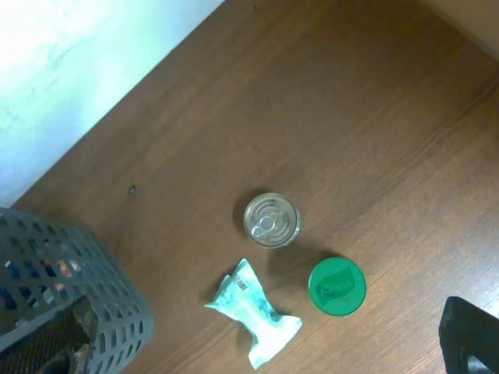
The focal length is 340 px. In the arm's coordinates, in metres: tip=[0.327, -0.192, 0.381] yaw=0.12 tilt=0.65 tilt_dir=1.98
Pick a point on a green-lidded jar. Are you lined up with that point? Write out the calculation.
Green-lidded jar: pixel (337, 283)
Spot straight below the gripper: (327, 269)
Error right in the image ~ 0.011 m
Error up in the image ~ -0.015 m
Image right, in the arm's axes = (cos(yaw), sin(yaw)) = (cos(0.12), sin(0.12)) = (0.993, 0.120)
Image up, in the arm's axes = (-sin(yaw), cos(yaw)) = (-0.120, 0.993)
Move = error right * image right + error up * image up = 0.011 * (0.993, 0.120) + (-0.015) * (-0.120, 0.993) = (0.013, -0.014) m
Target = tip + move = (0.327, -0.192) + (0.013, -0.014) = (0.340, -0.206) m
Distance to move = sqrt(0.013**2 + (-0.014)**2) = 0.019 m
Lined up (within 0.02 m)? 0.019 < 0.02, so yes
